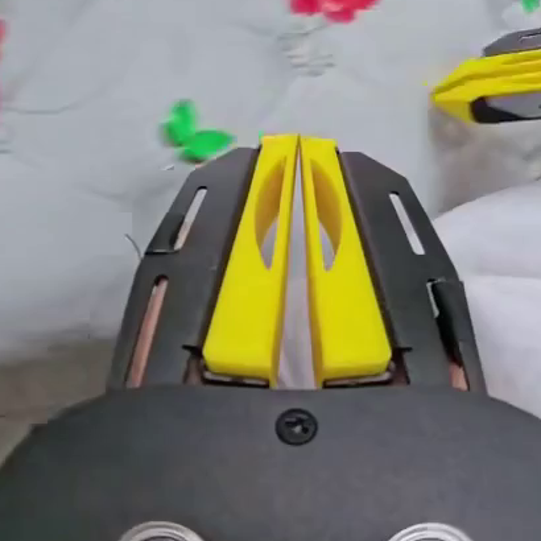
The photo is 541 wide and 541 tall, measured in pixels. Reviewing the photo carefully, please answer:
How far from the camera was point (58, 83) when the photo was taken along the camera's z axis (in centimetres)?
14.3

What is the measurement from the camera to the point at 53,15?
0.429 feet

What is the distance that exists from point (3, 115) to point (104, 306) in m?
0.105

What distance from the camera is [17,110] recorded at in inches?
5.62

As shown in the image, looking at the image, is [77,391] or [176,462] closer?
[176,462]

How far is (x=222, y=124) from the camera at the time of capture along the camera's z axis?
16.7 centimetres

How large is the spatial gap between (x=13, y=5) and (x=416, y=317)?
0.209 meters

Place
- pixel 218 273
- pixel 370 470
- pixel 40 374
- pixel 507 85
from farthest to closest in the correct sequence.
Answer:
pixel 40 374
pixel 507 85
pixel 218 273
pixel 370 470

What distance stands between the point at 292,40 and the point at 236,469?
18.0 cm

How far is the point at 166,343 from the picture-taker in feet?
0.239

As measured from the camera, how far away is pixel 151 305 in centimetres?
7.8

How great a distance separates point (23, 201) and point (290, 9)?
0.544 ft

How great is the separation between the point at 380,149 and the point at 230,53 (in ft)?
0.322

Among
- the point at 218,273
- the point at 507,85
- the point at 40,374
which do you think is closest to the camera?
the point at 218,273

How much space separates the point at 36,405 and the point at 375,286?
21.9 centimetres

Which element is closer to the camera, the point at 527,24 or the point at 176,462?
the point at 176,462

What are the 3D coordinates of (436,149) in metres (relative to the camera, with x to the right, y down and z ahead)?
(0.101, -0.069, 0.203)

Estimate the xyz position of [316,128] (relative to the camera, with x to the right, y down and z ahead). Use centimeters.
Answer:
(2.3, -7.2, 17.9)

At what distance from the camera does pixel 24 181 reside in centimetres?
15.4

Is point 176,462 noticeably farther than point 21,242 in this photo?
No

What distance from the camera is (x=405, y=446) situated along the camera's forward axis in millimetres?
54

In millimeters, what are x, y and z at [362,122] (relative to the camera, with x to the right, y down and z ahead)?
(50, -79, 185)

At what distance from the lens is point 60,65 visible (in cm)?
14.1
